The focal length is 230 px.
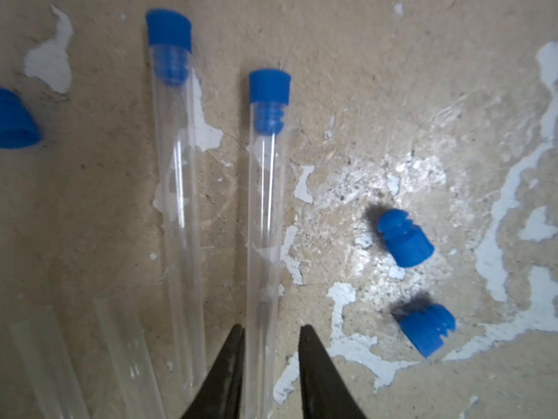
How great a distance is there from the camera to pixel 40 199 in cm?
10.7

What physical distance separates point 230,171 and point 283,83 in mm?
41

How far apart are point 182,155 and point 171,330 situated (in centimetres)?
8.3

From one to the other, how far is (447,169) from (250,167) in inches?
3.43

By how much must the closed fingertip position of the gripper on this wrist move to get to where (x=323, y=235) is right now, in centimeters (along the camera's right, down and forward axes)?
(2.3, -3.8, 1.5)

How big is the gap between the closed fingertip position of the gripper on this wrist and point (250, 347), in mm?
33

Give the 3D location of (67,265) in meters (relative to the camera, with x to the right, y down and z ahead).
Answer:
(-0.105, 0.026, 0.113)

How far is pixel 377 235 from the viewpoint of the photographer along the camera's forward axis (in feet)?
0.364

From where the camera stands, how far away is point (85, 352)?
4.79 inches

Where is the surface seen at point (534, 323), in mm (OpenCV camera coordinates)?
(125, 52, 119)

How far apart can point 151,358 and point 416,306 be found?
0.450 ft

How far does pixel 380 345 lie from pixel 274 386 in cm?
5.8

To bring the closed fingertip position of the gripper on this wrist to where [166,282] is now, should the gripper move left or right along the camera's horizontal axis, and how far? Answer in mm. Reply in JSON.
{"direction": "left", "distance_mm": 53}

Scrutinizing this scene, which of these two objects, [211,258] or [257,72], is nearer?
[257,72]

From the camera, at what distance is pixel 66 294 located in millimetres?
116

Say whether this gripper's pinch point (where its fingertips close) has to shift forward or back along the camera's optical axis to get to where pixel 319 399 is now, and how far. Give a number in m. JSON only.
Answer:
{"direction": "back", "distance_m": 0.029}

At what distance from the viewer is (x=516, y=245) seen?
11.2cm

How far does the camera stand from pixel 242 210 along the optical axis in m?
0.109

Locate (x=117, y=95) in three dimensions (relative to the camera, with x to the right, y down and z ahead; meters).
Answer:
(-0.070, -0.047, 0.100)

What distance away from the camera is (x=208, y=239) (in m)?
0.111

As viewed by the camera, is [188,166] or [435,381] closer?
[188,166]

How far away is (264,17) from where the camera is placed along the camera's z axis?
3.72 inches

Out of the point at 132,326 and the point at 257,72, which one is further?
the point at 132,326

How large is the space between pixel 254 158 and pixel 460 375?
146mm

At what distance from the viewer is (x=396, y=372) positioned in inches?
4.87
